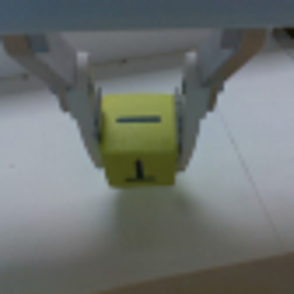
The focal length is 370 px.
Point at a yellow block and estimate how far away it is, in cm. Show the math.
Pixel: (138, 145)
Edges: (103, 141), (173, 141)
Apparent size = 173 - 103 = 70 px
Physical size ≈ 3.3 cm
Distance from the camera = focal length * physical size / apparent size = 370 * 3.3 / 70 = 17.4 cm
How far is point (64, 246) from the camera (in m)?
0.20
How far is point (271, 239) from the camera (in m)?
0.19
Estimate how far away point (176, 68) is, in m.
0.30
